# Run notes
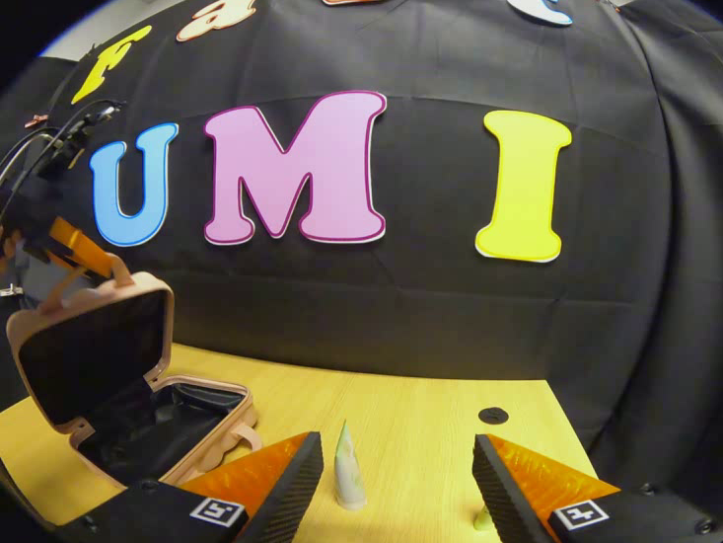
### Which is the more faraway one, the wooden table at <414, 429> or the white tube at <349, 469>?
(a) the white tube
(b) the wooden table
b

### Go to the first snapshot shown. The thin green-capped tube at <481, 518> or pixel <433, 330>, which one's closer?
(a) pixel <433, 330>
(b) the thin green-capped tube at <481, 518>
b

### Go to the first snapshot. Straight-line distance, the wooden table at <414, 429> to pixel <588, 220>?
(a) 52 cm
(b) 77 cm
a

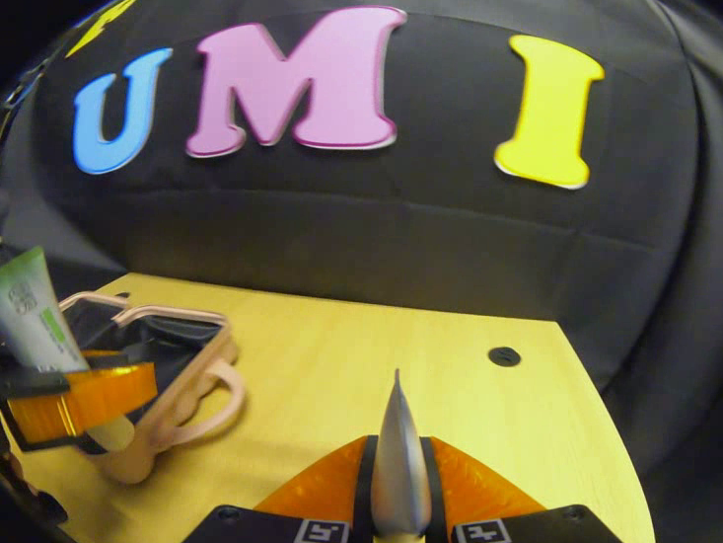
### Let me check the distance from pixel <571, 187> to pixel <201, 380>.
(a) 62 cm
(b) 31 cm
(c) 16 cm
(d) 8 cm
a

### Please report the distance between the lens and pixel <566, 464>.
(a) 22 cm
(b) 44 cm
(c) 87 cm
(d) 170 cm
a

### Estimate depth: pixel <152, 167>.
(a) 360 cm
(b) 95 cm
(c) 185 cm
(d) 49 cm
d

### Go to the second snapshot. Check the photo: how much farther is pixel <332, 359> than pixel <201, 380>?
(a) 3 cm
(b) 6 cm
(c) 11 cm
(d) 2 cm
c

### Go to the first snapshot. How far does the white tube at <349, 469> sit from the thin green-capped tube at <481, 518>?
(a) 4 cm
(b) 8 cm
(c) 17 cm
c

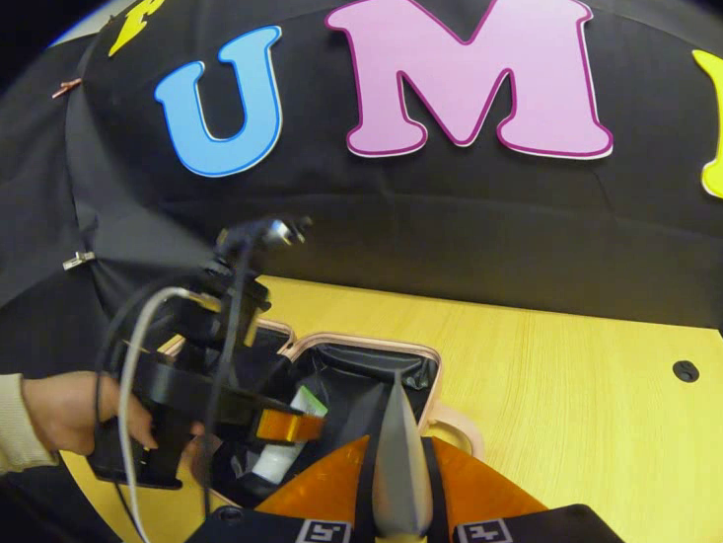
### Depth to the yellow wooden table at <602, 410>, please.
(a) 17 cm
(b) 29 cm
b

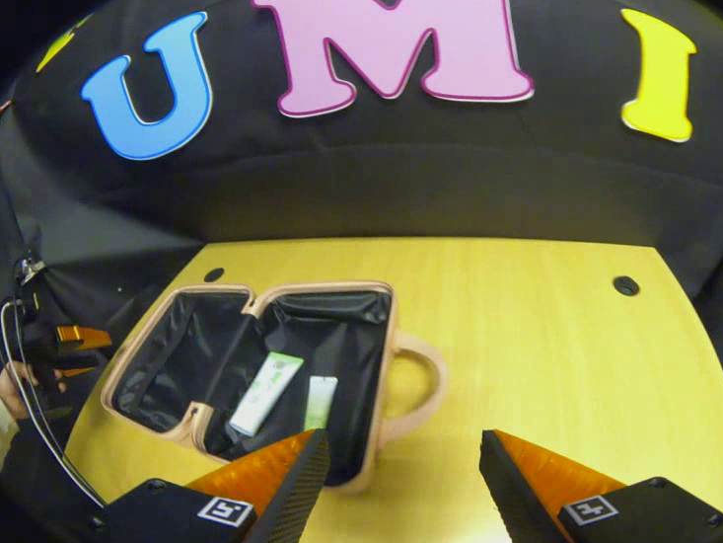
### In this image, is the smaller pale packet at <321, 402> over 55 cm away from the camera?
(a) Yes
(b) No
b

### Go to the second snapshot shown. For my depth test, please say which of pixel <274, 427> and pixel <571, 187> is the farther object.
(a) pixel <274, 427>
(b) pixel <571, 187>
b

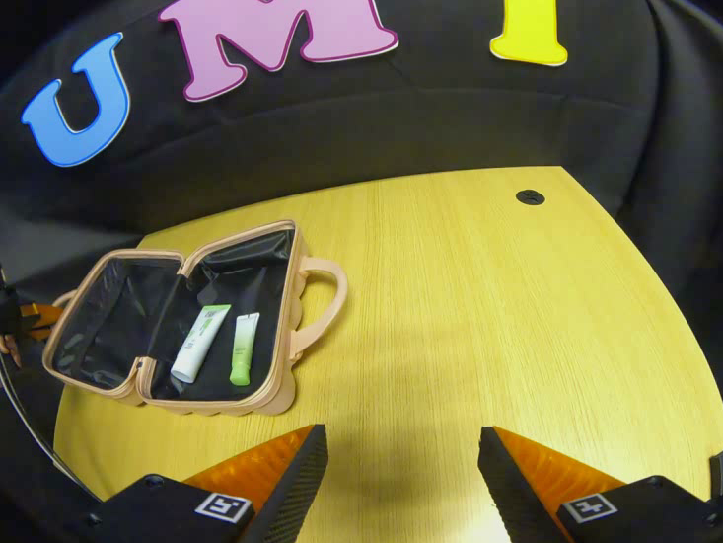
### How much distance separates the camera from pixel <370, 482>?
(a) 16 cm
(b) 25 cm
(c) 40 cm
b

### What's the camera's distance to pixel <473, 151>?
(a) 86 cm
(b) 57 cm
b

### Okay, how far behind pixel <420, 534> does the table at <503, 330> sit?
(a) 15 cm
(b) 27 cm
a

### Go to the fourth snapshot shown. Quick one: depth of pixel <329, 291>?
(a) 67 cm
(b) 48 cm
b

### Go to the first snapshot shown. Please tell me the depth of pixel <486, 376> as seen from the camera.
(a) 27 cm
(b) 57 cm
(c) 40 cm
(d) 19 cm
b

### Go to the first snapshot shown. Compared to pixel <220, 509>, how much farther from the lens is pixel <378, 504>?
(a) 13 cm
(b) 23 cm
b

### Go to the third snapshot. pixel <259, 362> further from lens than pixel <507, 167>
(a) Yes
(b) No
a

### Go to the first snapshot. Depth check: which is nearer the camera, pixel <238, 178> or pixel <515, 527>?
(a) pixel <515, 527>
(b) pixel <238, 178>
a

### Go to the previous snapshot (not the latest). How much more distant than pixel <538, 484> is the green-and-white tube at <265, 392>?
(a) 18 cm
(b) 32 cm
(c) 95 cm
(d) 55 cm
b

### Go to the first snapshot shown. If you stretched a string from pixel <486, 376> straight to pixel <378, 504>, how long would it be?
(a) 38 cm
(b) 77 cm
a

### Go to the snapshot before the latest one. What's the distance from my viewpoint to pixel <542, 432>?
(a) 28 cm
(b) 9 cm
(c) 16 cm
a

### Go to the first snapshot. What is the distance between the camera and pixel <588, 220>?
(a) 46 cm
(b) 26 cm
a

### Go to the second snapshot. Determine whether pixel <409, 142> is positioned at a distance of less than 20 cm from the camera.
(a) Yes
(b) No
b

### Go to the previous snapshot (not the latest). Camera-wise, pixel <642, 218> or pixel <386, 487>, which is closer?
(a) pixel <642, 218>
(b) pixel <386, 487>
b

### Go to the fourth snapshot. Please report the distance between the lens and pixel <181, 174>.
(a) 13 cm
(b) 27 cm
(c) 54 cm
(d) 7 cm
c

